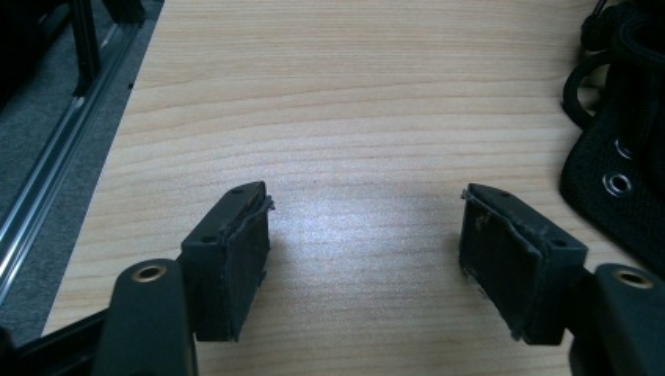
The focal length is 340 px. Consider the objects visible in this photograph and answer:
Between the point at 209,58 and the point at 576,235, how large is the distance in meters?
0.164

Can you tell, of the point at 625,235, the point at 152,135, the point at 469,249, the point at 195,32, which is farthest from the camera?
the point at 195,32

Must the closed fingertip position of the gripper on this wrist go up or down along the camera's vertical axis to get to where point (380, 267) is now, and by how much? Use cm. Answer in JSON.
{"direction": "down", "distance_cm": 1.8}

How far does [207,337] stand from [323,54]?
0.129 meters

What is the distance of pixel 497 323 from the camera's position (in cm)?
10.2

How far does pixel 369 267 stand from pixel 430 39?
0.115 metres

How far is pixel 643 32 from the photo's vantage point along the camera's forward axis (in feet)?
0.416

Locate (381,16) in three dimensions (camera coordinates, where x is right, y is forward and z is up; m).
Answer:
(0.025, 0.169, 0.086)

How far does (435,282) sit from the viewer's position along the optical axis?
108 millimetres

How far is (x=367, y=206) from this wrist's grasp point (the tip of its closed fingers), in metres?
0.008

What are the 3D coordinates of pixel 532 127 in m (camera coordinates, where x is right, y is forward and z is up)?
(0.081, 0.138, 0.025)

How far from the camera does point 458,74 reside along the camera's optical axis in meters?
0.151

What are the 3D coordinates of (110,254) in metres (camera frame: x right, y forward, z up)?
(-0.073, 0.111, -0.022)

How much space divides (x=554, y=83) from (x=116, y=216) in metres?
0.184

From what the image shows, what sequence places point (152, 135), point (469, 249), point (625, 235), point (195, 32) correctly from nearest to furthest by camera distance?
point (469, 249) → point (625, 235) → point (152, 135) → point (195, 32)

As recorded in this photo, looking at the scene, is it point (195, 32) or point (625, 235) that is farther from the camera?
point (195, 32)

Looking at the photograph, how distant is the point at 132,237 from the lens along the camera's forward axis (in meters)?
0.114

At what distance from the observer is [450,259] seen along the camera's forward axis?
4.41 inches

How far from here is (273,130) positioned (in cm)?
13.6

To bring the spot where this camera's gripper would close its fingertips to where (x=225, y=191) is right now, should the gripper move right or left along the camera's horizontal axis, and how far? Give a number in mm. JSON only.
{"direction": "left", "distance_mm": 49}

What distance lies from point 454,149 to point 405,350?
76 mm

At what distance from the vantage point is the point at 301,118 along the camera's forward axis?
5.48 inches

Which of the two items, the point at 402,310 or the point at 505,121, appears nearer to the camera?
the point at 402,310

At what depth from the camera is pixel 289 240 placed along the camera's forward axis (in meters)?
0.115

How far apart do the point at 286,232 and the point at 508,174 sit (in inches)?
3.35

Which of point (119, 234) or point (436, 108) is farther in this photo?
point (436, 108)

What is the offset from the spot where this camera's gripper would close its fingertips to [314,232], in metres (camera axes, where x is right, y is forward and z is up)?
(-0.016, 0.002, -0.008)
